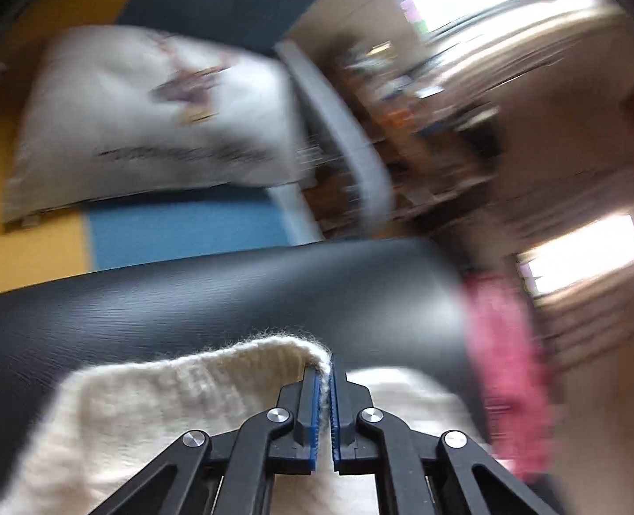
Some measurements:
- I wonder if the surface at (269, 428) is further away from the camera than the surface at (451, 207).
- No.
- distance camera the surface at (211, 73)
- 27.5 cm.
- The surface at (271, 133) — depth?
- 36.6 cm.
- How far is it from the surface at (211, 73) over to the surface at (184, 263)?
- 29.0 cm.
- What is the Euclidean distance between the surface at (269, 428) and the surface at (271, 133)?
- 38.4 cm.
